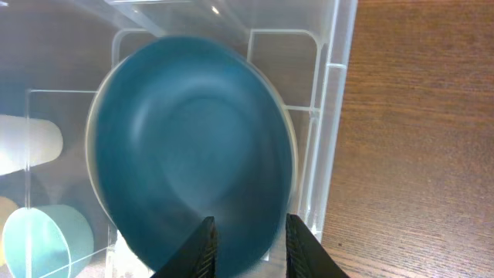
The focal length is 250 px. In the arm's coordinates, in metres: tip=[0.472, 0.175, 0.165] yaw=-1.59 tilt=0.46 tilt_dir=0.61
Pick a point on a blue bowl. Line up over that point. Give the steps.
Blue bowl: pixel (191, 153)
Where the gripper would land: (291, 163)
Offset right in the picture: about -0.101 m
Offset up in the picture: about 0.009 m
Picture right, in the arm's axes = (cos(yaw), sin(yaw)) = (cos(-1.59), sin(-1.59)) = (-0.019, -1.000)
Picture up, in the arm's axes = (-sin(yaw), cos(yaw)) = (1.000, -0.019)
Move = offset right * picture right + offset up * picture up = -0.101 * (-0.019, -1.000) + 0.009 * (1.000, -0.019) = (0.011, 0.101) m
Goal = tip + move = (0.472, 0.175) + (0.011, 0.101) = (0.483, 0.276) m
Length of the move = sqrt(0.011^2 + 0.101^2) = 0.102 m
Lined up before the move (within 0.02 m)? 0.102 >= 0.02, so no
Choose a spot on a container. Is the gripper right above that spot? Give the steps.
Container: pixel (69, 38)
Where the gripper would land: (291, 163)
Offset right in the picture: about -0.291 m
Offset up in the picture: about 0.150 m
Picture right, in the arm's axes = (cos(yaw), sin(yaw)) = (cos(-1.59), sin(-1.59)) = (-0.019, -1.000)
Picture up, in the arm's axes = (-sin(yaw), cos(yaw)) = (1.000, -0.019)
Move = offset right * picture right + offset up * picture up = -0.291 * (-0.019, -1.000) + 0.150 * (1.000, -0.019) = (0.156, 0.288) m
Goal = tip + move = (0.472, 0.175) + (0.156, 0.288) = (0.628, 0.463) m
Length of the move = sqrt(0.156^2 + 0.288^2) = 0.328 m
Lined up (within 0.02 m)? 0.328 >= 0.02, so no
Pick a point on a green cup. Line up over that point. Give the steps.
Green cup: pixel (49, 240)
Where the gripper would land: (291, 163)
Offset right in the picture: about -0.350 m
Offset up in the picture: about -0.135 m
Picture right, in the arm's axes = (cos(yaw), sin(yaw)) = (cos(-1.59), sin(-1.59)) = (-0.019, -1.000)
Picture up, in the arm's axes = (-sin(yaw), cos(yaw)) = (1.000, -0.019)
Move = offset right * picture right + offset up * picture up = -0.350 * (-0.019, -1.000) + (-0.135) * (1.000, -0.019) = (-0.128, 0.353) m
Goal = tip + move = (0.472, 0.175) + (-0.128, 0.353) = (0.344, 0.528) m
Length of the move = sqrt((-0.128)^2 + 0.353^2) = 0.375 m
Lined up before the move (within 0.02 m)? 0.375 >= 0.02, so no
